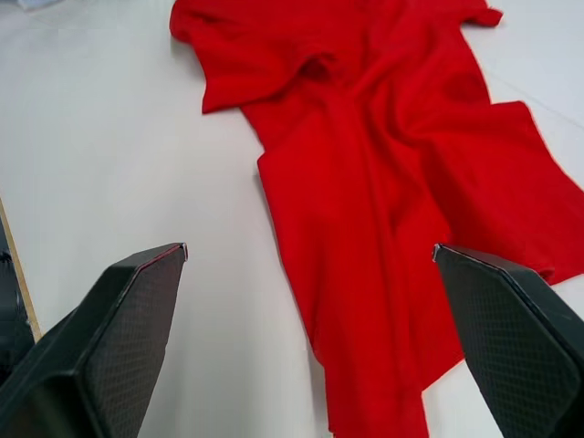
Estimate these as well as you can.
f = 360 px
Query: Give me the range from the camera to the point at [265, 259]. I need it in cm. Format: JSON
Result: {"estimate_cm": 22}
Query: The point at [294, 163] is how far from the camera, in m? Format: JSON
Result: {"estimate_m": 0.25}
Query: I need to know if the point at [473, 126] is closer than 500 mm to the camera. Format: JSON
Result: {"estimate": true}
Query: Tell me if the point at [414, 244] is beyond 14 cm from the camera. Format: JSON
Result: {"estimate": true}
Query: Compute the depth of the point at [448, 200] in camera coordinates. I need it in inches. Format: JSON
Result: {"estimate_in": 9}
